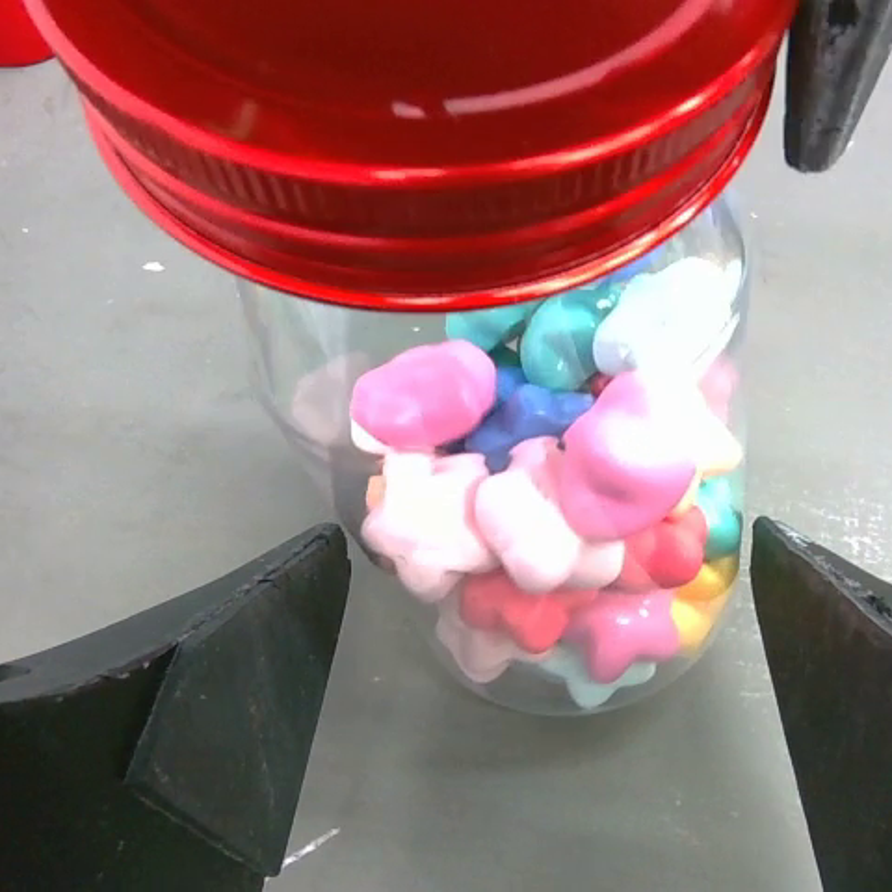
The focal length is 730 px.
Q1. does the red lid at (x=368, y=153) fall within 20 centimetres of gripper tips
Answer yes or no.
A1. Yes.

Q2. how far is the hand from the jar at (x=534, y=456) at the finger tips
In cm, please. No need to be exact.
A2. 5

